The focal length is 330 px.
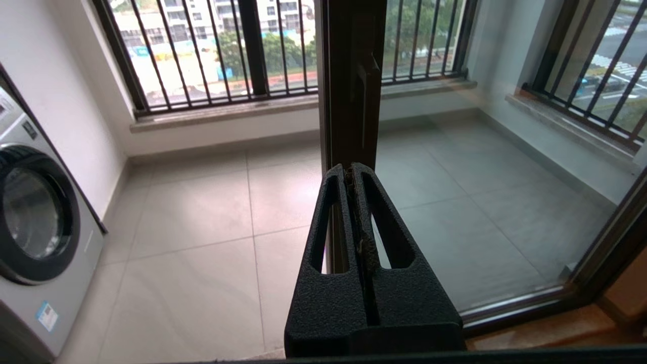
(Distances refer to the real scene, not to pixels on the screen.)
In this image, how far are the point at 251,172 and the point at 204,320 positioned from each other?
896 mm

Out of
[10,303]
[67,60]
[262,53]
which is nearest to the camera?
[10,303]

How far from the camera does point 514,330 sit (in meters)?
1.200

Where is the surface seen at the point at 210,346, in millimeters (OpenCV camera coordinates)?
(-427, 598, 1189)

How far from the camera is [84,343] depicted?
1.210 metres

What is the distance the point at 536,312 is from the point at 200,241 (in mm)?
1450

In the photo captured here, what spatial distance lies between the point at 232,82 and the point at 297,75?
433 mm

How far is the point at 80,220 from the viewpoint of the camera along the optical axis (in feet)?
4.463

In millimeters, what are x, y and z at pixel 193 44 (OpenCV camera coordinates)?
(-810, -850, 1963)

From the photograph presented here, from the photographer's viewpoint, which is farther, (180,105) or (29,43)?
(180,105)

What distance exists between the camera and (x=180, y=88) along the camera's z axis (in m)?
2.118

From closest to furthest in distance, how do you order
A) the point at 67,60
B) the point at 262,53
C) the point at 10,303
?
the point at 10,303, the point at 67,60, the point at 262,53

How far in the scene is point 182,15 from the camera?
6.081 feet

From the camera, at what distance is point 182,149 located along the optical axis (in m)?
2.096

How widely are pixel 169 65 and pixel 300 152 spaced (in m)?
0.989

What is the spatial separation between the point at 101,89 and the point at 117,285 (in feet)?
3.334

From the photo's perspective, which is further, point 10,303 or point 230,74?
point 230,74

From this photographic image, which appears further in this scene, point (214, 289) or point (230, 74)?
point (230, 74)

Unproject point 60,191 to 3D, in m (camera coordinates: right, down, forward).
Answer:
(-0.997, 0.028, 1.204)

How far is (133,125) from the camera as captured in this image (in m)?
1.885

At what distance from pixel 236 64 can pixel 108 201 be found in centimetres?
109.4

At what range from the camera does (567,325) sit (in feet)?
3.963

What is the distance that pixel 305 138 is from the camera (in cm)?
216.3
